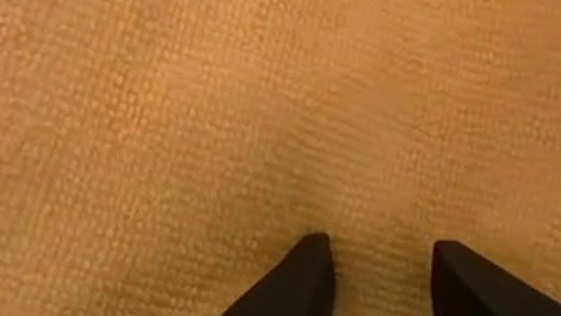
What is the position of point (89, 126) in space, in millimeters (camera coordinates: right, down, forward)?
(-33, -5, 108)

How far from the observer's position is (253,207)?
0.11 m

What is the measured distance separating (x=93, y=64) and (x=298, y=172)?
0.04 meters

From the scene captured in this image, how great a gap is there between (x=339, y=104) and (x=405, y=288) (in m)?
0.04

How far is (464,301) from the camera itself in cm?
8.5

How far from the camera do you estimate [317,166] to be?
0.11 meters

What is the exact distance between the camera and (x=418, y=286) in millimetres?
109

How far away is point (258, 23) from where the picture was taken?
0.12m

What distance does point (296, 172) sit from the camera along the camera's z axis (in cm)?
11.0

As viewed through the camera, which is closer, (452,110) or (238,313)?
(238,313)

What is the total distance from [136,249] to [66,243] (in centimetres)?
1.1

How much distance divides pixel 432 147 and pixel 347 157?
0.02 m

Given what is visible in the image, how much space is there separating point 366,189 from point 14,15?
0.223 ft

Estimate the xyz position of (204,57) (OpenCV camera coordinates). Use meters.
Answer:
(-0.014, -0.018, 0.112)

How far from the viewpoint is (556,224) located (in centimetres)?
10.9

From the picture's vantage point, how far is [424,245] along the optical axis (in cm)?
11.0

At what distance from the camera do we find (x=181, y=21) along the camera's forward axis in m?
0.11

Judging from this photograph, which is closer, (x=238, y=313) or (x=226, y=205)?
(x=238, y=313)

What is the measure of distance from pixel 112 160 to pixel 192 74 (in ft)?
0.07

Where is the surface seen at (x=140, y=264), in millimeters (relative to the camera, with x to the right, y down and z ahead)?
(-24, 18, 107)
